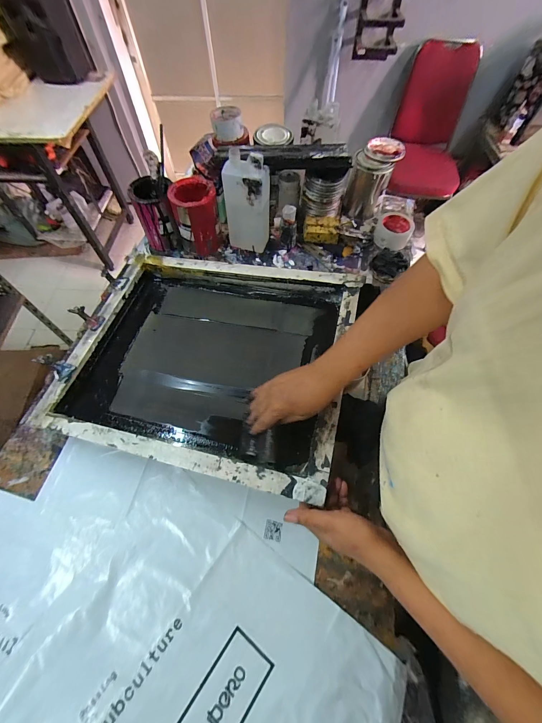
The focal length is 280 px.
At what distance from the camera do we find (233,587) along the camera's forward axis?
1.481 feet

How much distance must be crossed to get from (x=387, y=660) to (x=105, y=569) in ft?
1.483

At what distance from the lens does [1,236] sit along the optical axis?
1896mm

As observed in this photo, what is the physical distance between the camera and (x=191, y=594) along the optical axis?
447 mm

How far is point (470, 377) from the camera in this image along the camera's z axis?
0.757ft

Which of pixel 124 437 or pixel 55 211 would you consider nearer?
pixel 124 437

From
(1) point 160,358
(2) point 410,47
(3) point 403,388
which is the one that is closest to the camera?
(3) point 403,388

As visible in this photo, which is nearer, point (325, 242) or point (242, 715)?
point (242, 715)

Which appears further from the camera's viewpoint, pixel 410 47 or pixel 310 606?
pixel 410 47

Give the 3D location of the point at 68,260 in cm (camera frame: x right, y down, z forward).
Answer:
(-138.5, -68.8, 194.8)

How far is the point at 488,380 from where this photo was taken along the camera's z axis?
21.3cm

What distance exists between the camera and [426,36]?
149.5 cm

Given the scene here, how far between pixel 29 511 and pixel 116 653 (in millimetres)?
273

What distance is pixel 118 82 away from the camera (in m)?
1.636

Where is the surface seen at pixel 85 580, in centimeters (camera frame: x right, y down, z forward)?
(-29.7, 35.0, 45.5)

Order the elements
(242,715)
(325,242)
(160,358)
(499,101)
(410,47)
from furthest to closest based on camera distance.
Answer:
(499,101) → (410,47) → (325,242) → (160,358) → (242,715)

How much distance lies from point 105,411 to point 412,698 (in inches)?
32.93

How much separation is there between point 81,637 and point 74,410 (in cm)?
35.1

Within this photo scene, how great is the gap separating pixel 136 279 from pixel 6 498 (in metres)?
0.506

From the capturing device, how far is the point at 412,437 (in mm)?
300

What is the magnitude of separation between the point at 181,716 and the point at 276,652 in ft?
0.473

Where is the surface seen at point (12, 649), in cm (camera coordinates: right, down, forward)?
(-37.5, 41.8, 41.4)

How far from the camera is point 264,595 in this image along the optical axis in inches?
17.64
